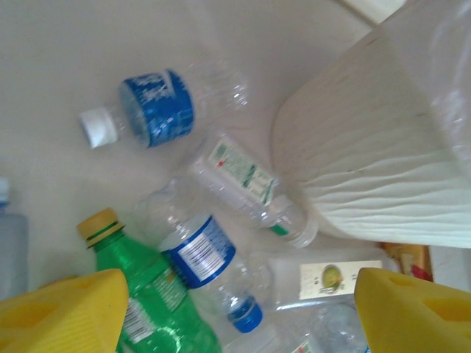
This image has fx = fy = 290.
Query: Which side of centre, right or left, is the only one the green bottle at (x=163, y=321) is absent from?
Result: right
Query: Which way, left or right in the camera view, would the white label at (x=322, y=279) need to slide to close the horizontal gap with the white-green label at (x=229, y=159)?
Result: left
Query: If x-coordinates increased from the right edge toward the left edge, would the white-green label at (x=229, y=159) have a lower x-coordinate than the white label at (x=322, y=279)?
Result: no
